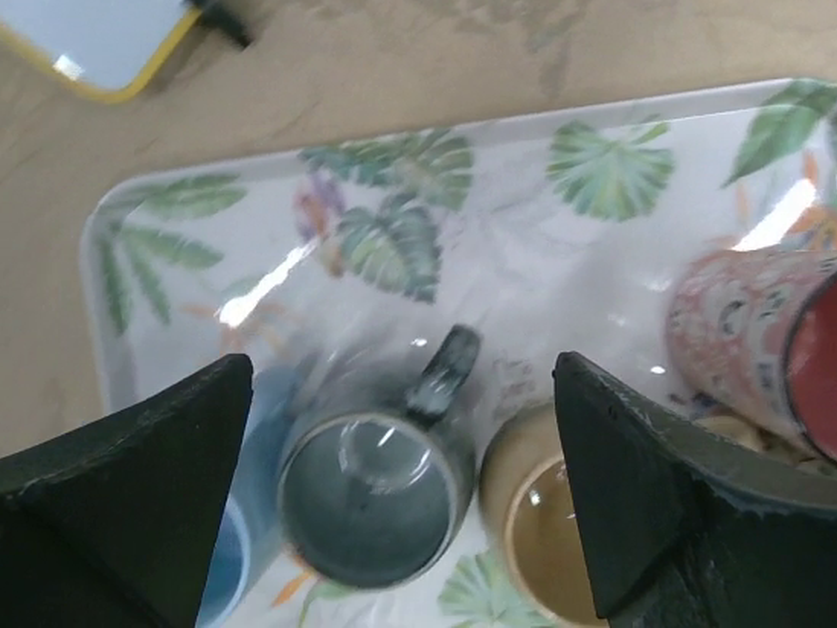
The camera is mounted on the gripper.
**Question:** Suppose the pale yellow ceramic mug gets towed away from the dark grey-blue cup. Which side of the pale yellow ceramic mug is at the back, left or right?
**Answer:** Left

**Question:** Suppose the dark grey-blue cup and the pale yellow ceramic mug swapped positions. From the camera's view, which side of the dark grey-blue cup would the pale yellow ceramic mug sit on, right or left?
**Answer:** Left

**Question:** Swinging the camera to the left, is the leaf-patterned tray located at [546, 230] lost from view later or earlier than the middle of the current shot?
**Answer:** Earlier

